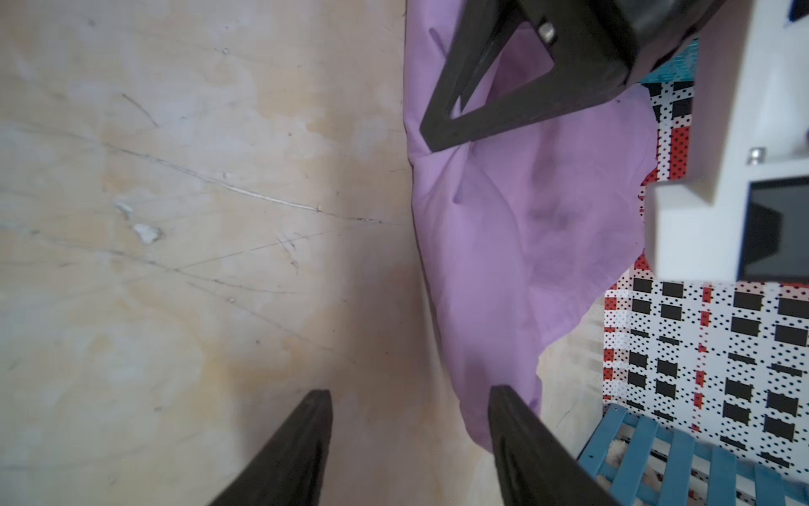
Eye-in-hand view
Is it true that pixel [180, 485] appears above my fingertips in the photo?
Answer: no
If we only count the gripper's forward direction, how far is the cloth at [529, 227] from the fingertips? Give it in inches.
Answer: 5.8 in
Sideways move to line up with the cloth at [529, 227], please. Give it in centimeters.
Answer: right: 9.7 cm
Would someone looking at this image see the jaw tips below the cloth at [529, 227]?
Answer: yes
